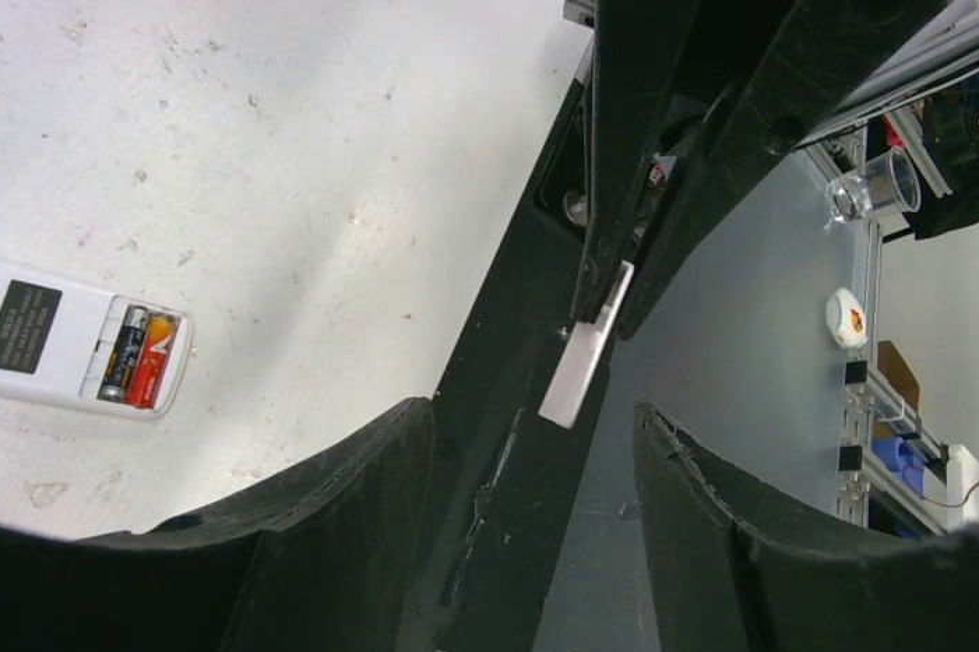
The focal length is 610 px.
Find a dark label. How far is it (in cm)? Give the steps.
Pixel: (18, 334)
Edges: (6, 369), (36, 287)
Apparent size = sqrt((36 - 6)^2 + (369 - 287)^2) = 87 px
Real size: about 3.6 cm
Distance from the camera = focal length * real size / apparent size = 610 * 3.6 / 87 = 25.2 cm
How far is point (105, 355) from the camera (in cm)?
26.4
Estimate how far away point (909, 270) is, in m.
2.504
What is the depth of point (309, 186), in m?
0.356
